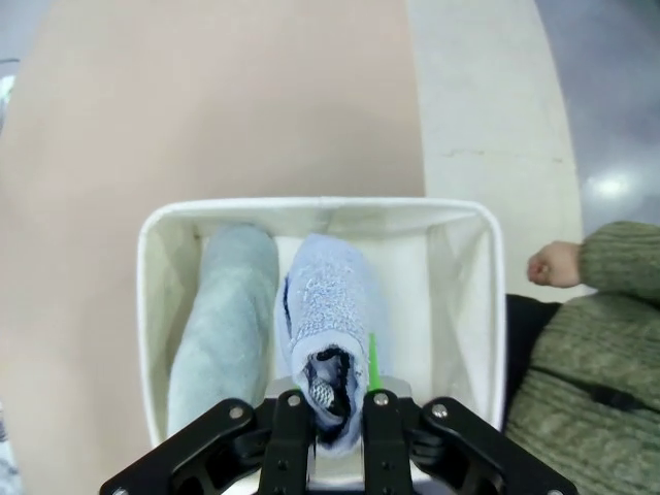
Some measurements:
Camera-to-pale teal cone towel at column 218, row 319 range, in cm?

About 29.0 centimeters.

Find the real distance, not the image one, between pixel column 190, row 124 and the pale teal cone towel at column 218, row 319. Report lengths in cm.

About 24.9 centimeters.

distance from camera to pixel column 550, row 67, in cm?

About 150.2 centimeters.

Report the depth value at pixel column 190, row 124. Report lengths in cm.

About 40.4 centimeters.

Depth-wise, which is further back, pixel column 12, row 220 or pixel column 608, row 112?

Pixel column 608, row 112.

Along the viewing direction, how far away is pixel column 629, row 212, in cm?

About 147.7 centimeters.

